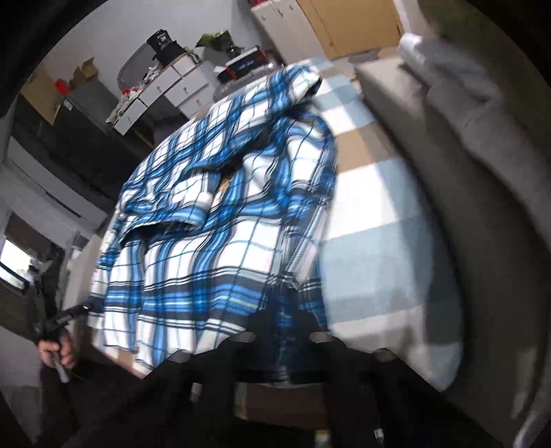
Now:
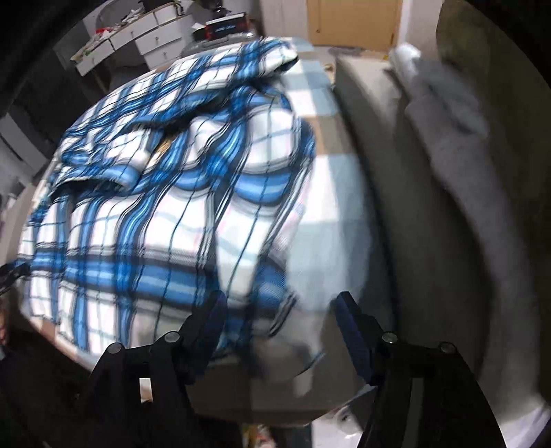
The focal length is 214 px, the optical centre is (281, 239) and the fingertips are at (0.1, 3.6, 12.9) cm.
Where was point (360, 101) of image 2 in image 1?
[387, 103]
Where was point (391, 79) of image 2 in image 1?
[407, 73]
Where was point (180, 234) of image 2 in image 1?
[253, 256]
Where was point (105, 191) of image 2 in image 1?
[175, 232]
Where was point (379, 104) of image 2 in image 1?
[404, 100]
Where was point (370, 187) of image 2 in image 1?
[420, 182]
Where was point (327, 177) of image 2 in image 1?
[379, 184]
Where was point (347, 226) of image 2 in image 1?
[406, 223]
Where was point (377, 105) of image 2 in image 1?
[403, 103]
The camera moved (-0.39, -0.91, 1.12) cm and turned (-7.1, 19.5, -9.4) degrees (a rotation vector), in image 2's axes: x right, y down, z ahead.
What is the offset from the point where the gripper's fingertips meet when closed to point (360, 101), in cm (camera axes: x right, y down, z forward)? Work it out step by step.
Same point in image 1: (387, 103)
Lens distortion: too large to triangulate
Depth by eye ≈ 15.8 cm
Right of the camera ≈ 7.4 cm
Down from the camera ≈ -12.8 cm
Offset = (right, down, depth) - fingertips = (7.4, -12.8, 15.8) - (0.1, 3.6, 12.9) = (7.3, -16.4, 2.9) cm
Would closing now pinch that exact spot? no
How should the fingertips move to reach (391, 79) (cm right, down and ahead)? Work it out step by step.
Same point in image 1: (407, 73)
Lens distortion: too large to triangulate
Depth by eye ≈ 15.3 cm
Right of the camera ≈ 11.4 cm
Down from the camera ≈ -16.6 cm
Offset = (right, down, depth) - fingertips = (11.4, -16.6, 15.3) - (0.1, 3.6, 12.9) = (11.3, -20.2, 2.4) cm
Would closing now pinch that exact spot? no
